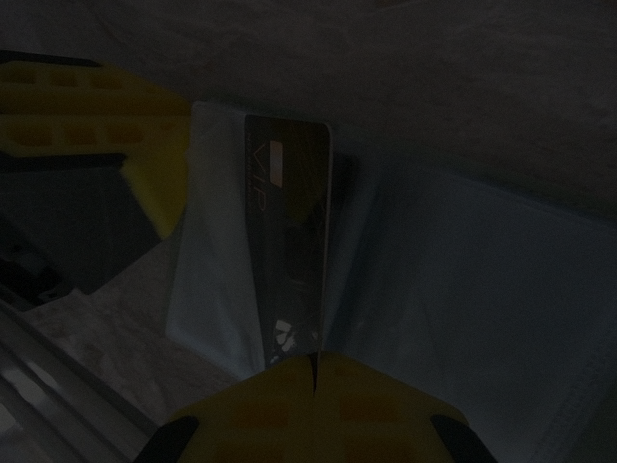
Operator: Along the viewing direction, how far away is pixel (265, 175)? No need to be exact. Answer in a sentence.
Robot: Its depth is about 12 cm.
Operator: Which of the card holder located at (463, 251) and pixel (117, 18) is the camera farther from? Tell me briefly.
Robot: Pixel (117, 18), I'd say.
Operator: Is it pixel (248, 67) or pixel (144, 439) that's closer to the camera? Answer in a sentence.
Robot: Pixel (248, 67) is the nearer one.
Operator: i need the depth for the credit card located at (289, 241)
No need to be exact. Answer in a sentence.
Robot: Its depth is about 11 cm.
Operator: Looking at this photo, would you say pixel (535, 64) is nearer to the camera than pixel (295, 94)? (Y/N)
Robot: Y.
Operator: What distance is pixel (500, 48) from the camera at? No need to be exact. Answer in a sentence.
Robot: Pixel (500, 48) sits about 9 cm away.
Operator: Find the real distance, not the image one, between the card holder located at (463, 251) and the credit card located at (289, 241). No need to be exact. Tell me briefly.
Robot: Close to 5 cm.
